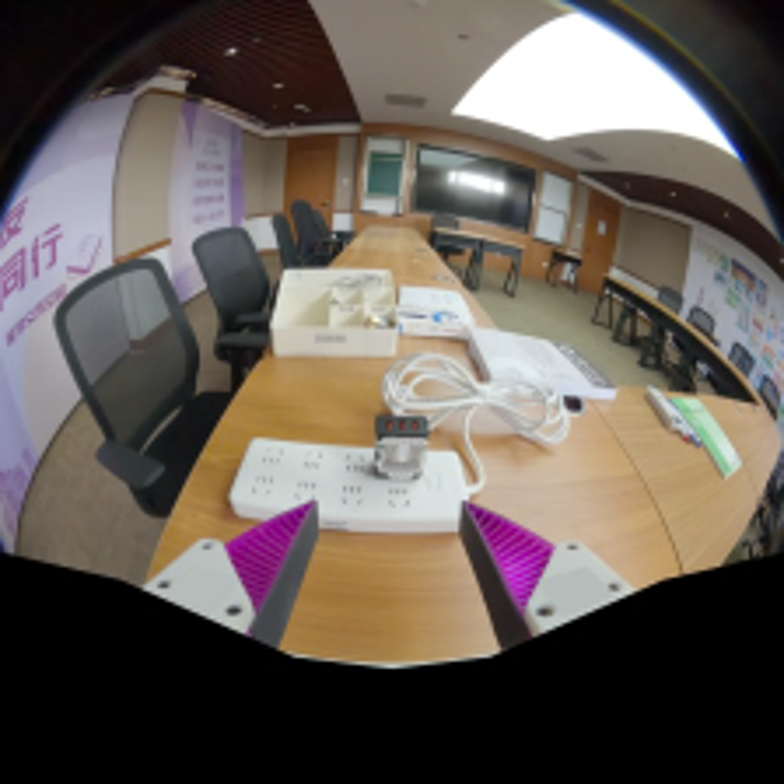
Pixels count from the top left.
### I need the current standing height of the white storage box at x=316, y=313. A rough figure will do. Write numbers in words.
ten centimetres

